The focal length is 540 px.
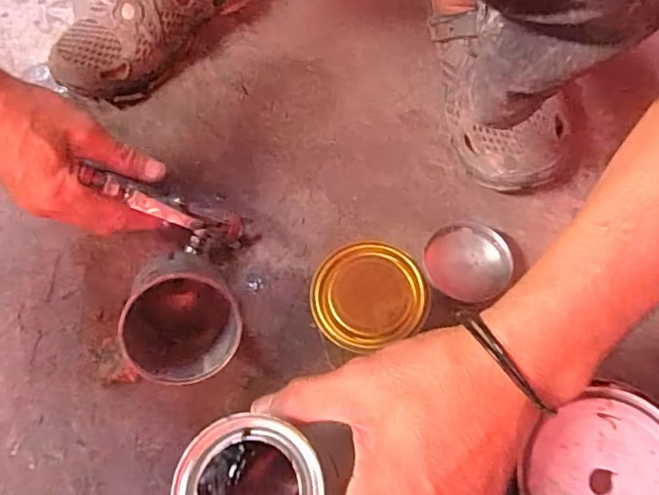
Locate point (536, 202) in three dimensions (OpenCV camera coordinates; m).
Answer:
(0.192, -0.042, 0.503)

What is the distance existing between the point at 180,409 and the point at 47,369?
0.402 feet

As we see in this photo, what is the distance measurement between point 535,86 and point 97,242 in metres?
0.388

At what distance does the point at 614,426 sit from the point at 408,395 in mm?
133

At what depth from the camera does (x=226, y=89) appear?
0.562 meters

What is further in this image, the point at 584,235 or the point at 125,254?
the point at 125,254

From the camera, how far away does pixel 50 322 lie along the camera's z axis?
473 mm

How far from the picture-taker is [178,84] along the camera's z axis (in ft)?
1.871

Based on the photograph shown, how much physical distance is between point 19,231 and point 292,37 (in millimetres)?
337

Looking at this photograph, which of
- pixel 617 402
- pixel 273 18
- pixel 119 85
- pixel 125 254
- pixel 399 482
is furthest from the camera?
pixel 273 18

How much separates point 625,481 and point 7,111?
1.432 feet

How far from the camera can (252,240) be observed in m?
0.499

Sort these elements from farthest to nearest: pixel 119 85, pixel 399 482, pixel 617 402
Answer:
pixel 119 85 > pixel 617 402 > pixel 399 482

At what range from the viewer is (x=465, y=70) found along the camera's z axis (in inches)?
19.39

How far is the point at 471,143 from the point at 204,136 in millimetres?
259

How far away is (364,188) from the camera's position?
51.0 cm

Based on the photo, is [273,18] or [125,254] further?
[273,18]

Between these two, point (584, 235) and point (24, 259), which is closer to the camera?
point (584, 235)

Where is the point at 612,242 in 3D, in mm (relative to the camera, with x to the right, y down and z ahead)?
(124, -2, 237)

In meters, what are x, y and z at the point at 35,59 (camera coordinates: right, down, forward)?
(-0.318, -0.203, 0.588)

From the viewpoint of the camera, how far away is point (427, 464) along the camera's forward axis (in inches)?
9.03

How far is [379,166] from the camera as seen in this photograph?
52.0cm

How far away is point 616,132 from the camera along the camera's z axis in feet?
1.716
